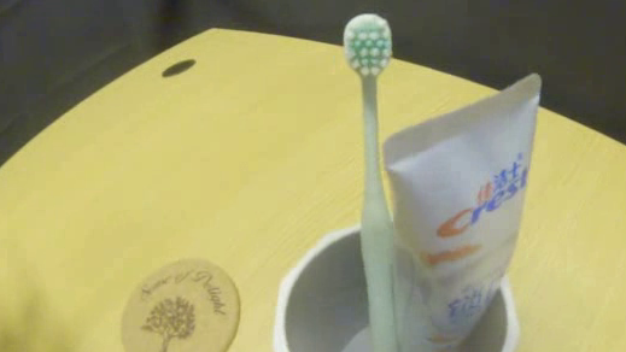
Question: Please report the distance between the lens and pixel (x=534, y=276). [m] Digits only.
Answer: 0.20

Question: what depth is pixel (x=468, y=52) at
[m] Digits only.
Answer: 0.49

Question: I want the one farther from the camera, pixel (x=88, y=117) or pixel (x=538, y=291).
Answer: pixel (x=88, y=117)

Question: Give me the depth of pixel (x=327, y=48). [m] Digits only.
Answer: 0.52

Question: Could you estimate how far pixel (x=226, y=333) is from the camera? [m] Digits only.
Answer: 0.21

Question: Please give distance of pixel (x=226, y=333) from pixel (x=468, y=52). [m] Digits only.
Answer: 0.48

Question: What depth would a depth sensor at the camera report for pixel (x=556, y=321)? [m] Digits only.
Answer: 0.18

